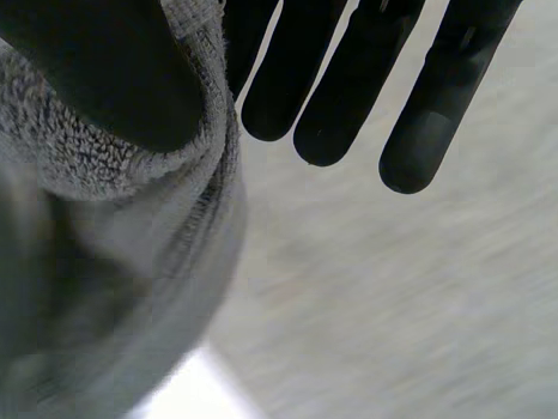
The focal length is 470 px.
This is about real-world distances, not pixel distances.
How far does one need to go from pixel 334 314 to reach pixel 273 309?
0.235 ft

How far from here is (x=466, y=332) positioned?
0.545 meters

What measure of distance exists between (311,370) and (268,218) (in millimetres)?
185

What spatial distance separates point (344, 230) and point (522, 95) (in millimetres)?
250

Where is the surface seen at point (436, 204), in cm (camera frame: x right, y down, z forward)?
(17.8, -0.7, 54.1)

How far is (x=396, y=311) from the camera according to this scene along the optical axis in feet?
1.811

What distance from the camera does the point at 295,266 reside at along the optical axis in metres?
0.563

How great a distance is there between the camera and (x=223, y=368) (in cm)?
56.8

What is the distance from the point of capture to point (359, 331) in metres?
0.558

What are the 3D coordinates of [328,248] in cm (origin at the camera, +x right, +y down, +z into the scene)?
(5.7, 4.5, 55.7)

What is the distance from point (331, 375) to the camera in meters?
0.564

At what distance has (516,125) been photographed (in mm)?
527

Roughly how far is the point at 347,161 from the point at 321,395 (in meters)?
0.276

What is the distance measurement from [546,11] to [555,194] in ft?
0.669

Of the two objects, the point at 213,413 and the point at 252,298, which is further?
the point at 252,298

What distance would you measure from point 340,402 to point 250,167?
0.294 meters

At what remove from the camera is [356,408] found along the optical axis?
0.563 metres

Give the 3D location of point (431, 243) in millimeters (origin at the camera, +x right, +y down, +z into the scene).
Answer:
(172, 38, 544)

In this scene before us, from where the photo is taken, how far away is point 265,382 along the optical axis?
57.3 cm
